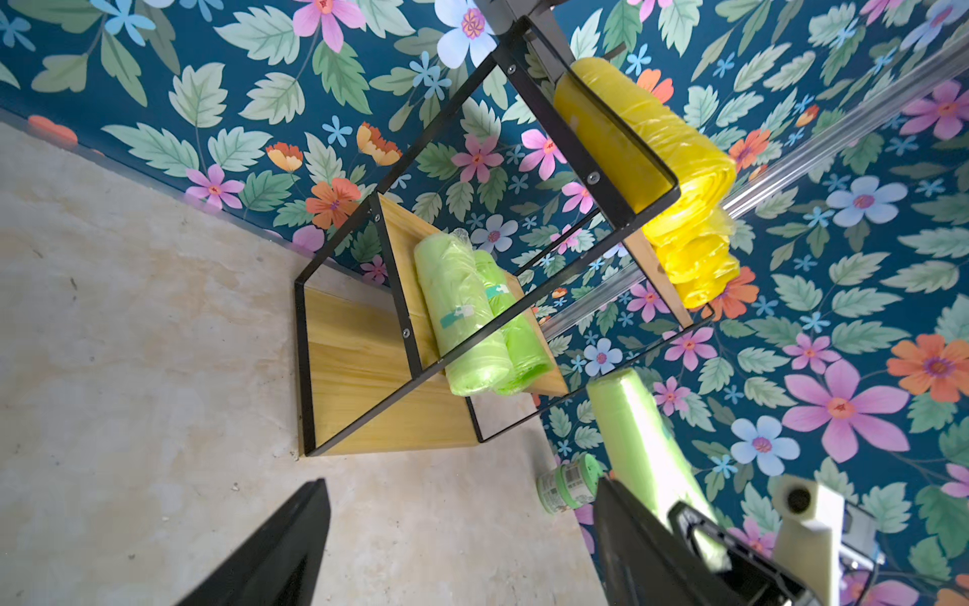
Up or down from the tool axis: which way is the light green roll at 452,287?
down

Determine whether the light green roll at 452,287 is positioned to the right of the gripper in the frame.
nope

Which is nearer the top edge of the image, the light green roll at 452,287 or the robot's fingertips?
the light green roll at 452,287

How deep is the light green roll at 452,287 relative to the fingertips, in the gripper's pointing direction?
8.0 in

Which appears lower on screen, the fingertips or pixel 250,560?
pixel 250,560

